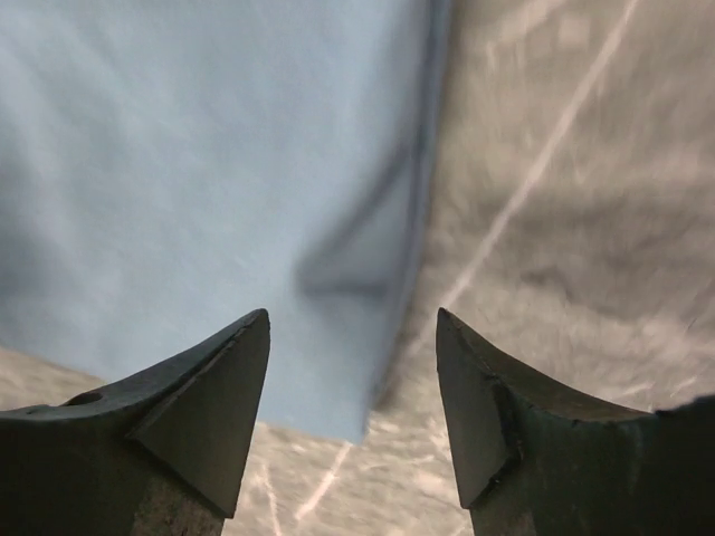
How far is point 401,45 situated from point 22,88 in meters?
0.191

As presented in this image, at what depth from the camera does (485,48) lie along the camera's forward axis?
0.145m

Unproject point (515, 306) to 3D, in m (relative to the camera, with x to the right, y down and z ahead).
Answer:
(0.060, 0.016, 0.178)

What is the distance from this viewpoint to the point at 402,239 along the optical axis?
0.178 m

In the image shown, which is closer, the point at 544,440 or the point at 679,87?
the point at 544,440

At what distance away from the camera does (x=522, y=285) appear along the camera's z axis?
173 millimetres

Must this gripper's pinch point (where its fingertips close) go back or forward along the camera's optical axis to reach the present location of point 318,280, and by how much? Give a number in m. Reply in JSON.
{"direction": "forward", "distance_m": 0.049}

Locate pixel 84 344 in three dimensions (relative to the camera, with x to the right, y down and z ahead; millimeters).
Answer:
(-163, 46, 251)

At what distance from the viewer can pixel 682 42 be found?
0.128 metres

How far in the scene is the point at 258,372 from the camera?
0.437 feet

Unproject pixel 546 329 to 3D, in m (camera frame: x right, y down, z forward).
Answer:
(0.073, 0.026, 0.177)

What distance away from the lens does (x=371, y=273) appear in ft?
0.625

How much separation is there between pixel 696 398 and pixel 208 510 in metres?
0.179

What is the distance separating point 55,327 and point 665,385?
30.9 centimetres

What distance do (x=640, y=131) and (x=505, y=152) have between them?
42 millimetres

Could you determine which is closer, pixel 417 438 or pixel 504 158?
pixel 504 158

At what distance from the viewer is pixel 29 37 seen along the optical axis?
0.648 feet

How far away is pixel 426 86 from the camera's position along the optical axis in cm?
15.2

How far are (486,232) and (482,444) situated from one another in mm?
99

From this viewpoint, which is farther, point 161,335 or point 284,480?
point 284,480

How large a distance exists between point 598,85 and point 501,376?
0.347 ft

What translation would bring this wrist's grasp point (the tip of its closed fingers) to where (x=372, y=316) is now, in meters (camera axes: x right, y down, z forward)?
(0.008, 0.005, 0.051)

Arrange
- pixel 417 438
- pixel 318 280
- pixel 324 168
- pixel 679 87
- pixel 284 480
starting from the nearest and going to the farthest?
pixel 679 87
pixel 324 168
pixel 318 280
pixel 417 438
pixel 284 480

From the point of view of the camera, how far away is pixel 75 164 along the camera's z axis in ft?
0.726

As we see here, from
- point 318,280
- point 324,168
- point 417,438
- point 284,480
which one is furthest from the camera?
point 284,480

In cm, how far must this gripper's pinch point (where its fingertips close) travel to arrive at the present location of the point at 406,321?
5.3

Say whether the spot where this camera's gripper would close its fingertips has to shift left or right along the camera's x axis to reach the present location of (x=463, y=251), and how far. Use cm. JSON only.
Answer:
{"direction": "right", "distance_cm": 4.4}
